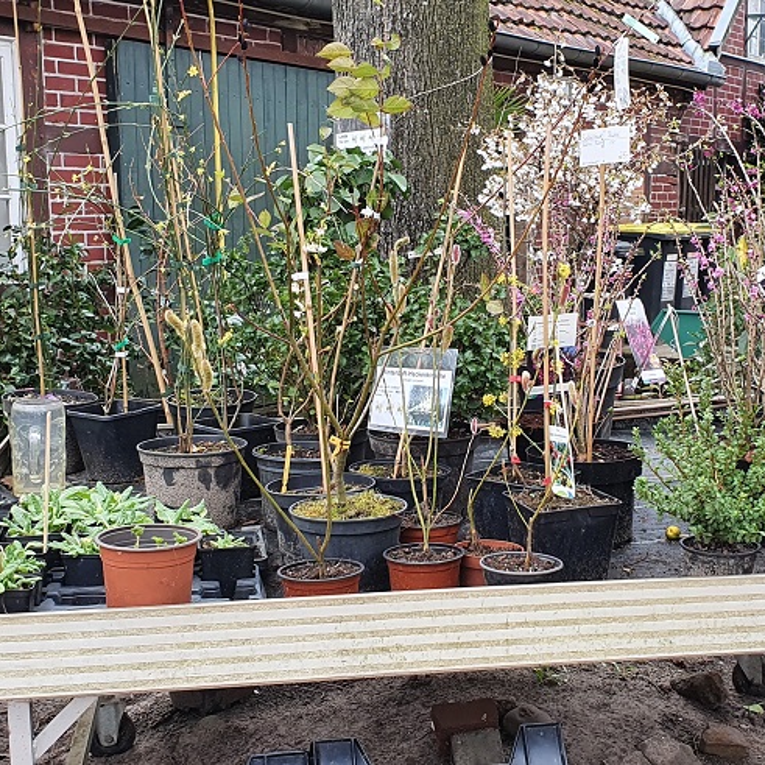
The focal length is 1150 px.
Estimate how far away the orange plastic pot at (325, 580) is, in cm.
238.1
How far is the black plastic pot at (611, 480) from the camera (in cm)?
312.1
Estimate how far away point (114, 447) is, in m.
3.35
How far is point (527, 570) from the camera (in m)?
2.41
